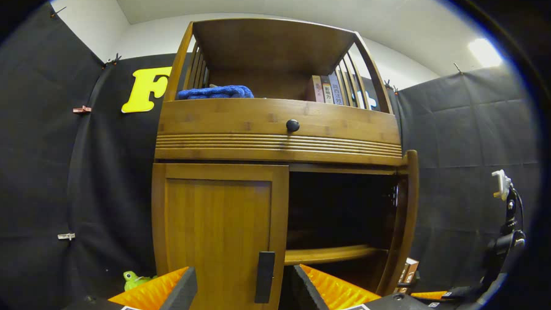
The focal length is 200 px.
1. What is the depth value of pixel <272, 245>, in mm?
362 millimetres
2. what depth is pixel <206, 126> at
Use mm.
391 millimetres
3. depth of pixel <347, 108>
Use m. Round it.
0.44 metres
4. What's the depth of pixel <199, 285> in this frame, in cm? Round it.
32 centimetres
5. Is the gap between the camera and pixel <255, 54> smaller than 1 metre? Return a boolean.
True
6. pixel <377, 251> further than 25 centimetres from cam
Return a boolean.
True
